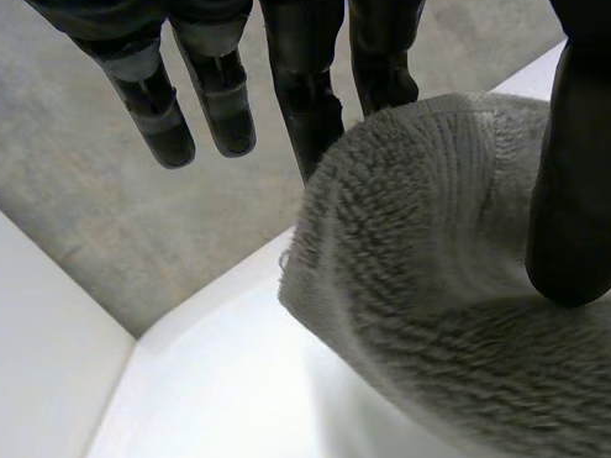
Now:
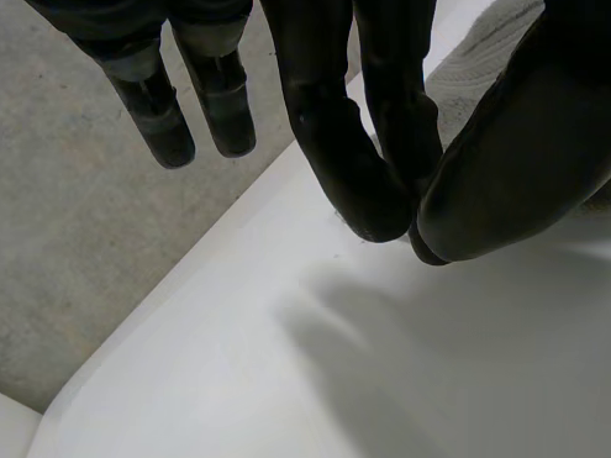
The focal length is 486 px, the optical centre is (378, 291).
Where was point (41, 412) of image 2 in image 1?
[136, 338]
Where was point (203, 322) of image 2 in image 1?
[285, 317]
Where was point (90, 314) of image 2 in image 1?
[190, 268]
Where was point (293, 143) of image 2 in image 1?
hidden
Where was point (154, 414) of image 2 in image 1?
[237, 382]
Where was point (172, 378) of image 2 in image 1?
[254, 357]
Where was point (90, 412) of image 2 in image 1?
[182, 358]
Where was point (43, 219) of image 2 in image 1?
[173, 184]
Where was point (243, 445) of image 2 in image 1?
[303, 436]
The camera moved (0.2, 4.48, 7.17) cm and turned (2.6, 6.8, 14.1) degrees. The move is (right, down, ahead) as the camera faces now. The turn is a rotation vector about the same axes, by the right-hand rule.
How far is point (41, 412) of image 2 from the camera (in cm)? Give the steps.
Same point in image 1: (136, 338)
Lens distortion: small
Without the rotation = (136, 338) rotated by (-2.6, -6.8, -14.1) degrees = (81, 434)
Shift in x = 81 - 41 = 40 px
Pixels from centre = 81 - 378 = -297 px
Depth = (focal length * move right - pixels from centre * move ahead) / shift = (486 * 0.2 - (-297) * 7.17) / 40 = (97.2 - (-2129.49)) / 40 = 2226.69 / 40 = 55.7 cm
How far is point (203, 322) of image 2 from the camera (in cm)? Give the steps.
Same point in image 1: (285, 317)
Lens distortion: small
Without the rotation = (285, 317) rotated by (-2.6, -6.8, -14.1) degrees = (236, 370)
Shift in y = 370 - 322 = 48 px
Pixels from centre = 370 - 291 = 79 px
Depth = (focal length * move down - pixels from centre * move ahead) / shift = (486 * 4.48 - 79 * 7.17) / 48 = (2177.28 - 566.43) / 48 = 1610.85 / 48 = 33.6 cm
